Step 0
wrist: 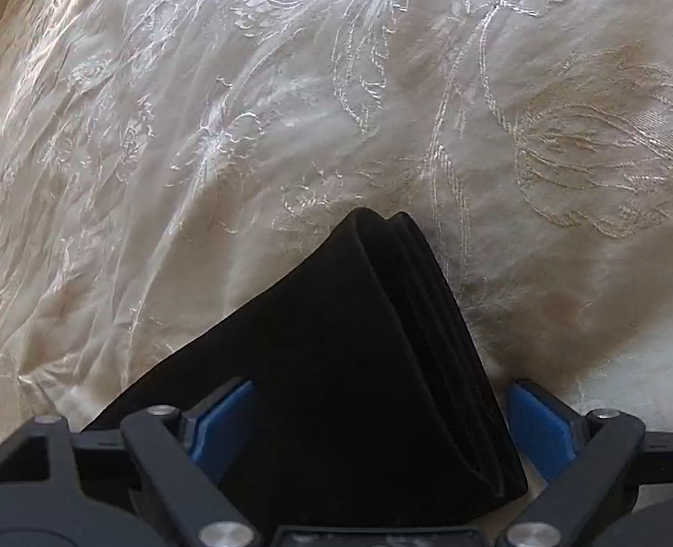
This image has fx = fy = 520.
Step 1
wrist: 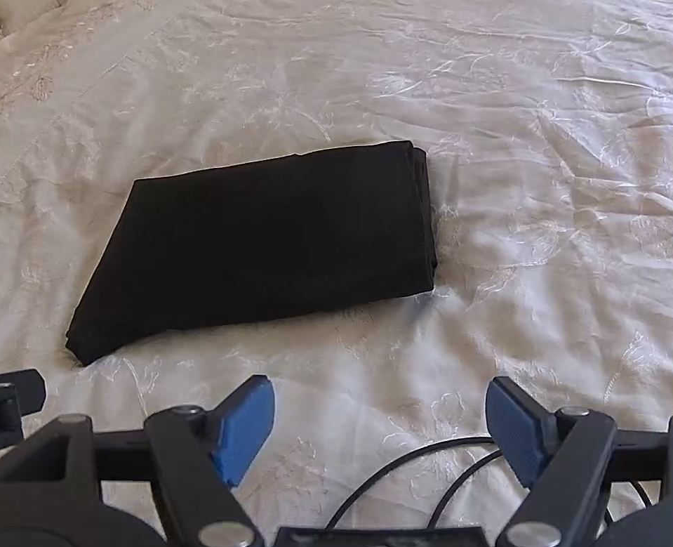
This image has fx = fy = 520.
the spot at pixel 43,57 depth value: 70.6 centimetres
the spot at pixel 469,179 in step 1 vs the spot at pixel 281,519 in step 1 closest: The spot at pixel 281,519 in step 1
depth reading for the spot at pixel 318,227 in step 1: 43.8 centimetres
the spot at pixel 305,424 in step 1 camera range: 34.4 centimetres
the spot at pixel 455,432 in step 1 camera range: 32.7 centimetres
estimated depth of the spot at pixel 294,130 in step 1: 56.0 centimetres
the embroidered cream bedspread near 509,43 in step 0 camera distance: 14.6 centimetres
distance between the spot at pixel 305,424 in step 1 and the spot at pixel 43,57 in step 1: 73.7 centimetres
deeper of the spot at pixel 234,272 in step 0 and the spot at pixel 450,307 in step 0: The spot at pixel 234,272 in step 0
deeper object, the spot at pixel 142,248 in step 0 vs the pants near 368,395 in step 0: The spot at pixel 142,248 in step 0
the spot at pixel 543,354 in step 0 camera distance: 12.6 centimetres
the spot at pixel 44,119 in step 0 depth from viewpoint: 44.7 centimetres
